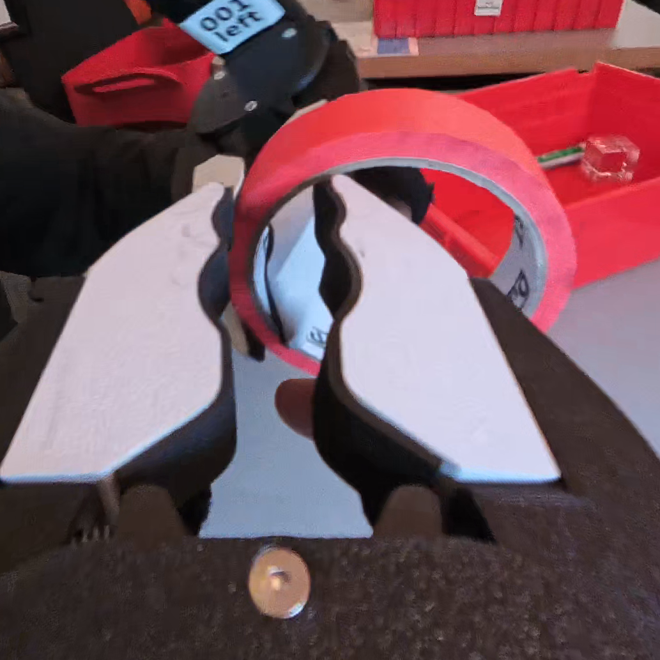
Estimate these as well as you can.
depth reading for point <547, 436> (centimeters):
7.4
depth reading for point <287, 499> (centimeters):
32.9
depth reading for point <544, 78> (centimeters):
53.5
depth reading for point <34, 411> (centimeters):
7.1
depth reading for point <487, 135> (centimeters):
11.9
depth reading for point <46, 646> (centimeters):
5.0
